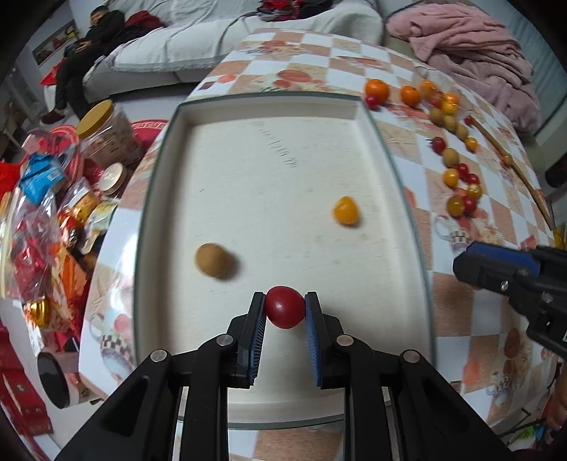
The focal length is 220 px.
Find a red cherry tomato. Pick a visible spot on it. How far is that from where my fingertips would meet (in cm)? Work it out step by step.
Where the fingertips would meet: pixel (285, 299), depth ≈ 13.1 cm
Red cherry tomato: pixel (284, 306), depth ≈ 10.9 cm
Forward = object depth - fingertip depth = 10.9 - 13.1 = -2.2 cm
Right of the fingertips ≈ 0.0 cm
Down from the fingertips ≈ -0.2 cm
Straight-line distance = sqrt(forward^2 + right^2 + down^2) = sqrt((-2.2)^2 + 0.0^2 + (-0.2)^2) = 2.2 cm
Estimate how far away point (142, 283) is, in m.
0.131
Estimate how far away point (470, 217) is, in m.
0.193
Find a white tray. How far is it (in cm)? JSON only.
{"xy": [251, 173], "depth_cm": 19.1}
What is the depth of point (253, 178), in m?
0.190
